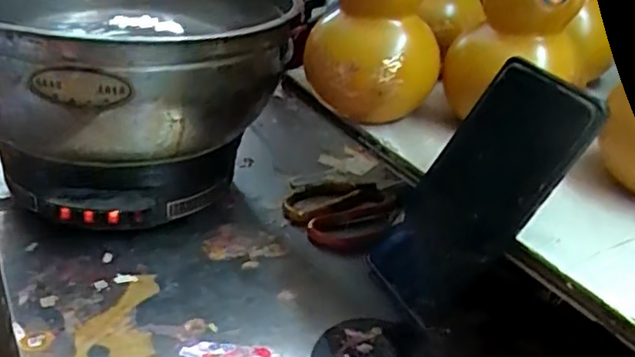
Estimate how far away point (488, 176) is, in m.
0.368
